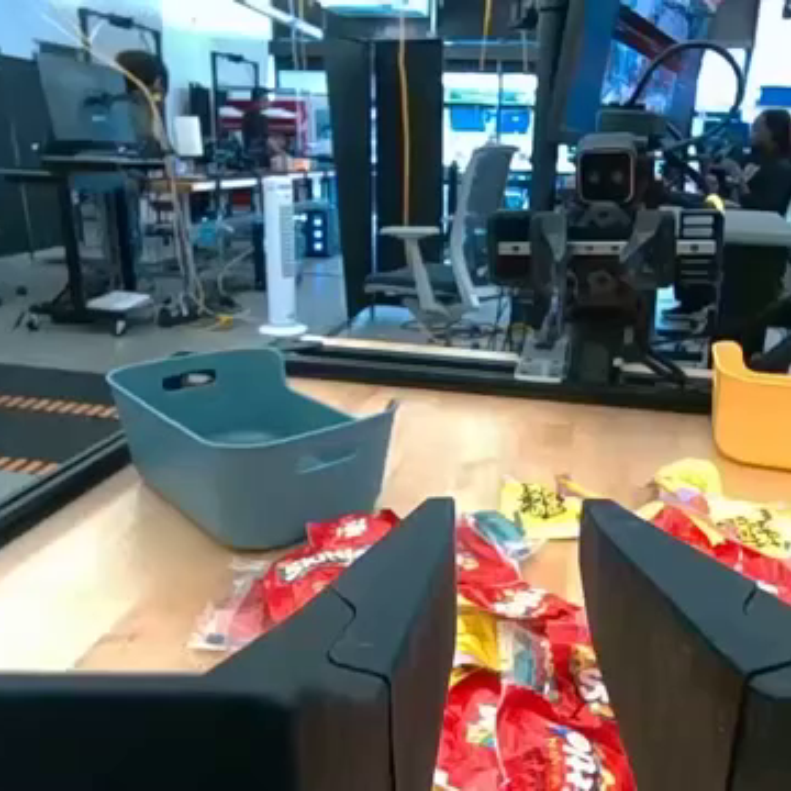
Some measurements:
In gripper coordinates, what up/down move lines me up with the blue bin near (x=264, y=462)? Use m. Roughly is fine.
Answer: Shift 0.12m down.
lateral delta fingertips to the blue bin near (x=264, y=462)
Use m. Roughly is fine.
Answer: Something like 0.13m left.
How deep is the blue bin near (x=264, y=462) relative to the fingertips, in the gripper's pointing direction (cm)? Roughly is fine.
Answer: Estimated 28cm.
